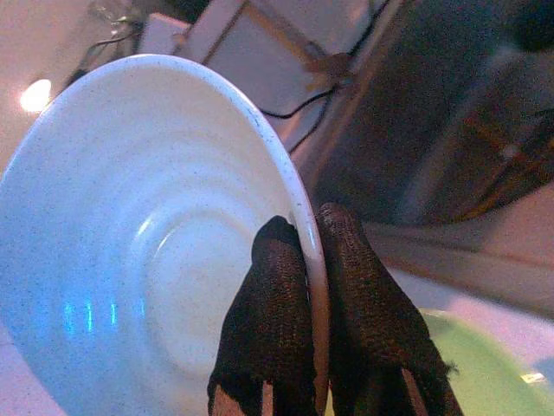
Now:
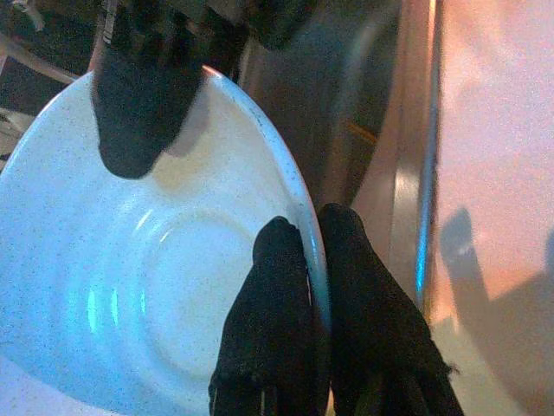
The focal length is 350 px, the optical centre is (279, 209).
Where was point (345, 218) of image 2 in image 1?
on the gripper
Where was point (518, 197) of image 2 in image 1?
out of view
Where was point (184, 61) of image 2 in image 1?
out of view
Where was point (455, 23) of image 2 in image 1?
out of view
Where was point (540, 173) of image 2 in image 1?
out of view
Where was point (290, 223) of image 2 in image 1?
on the gripper
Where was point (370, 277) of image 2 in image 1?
on the gripper
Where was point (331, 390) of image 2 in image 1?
on the gripper
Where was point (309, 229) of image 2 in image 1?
moved
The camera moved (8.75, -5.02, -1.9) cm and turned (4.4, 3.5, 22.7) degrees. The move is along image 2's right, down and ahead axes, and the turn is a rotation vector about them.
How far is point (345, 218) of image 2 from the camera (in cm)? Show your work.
Match in image 1: it moves with the camera, so can't triangulate
Depth by eye ≈ 8.2 cm
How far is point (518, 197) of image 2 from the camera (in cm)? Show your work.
Match in image 1: out of view, so can't triangulate
Depth by eye ≈ 16.0 cm
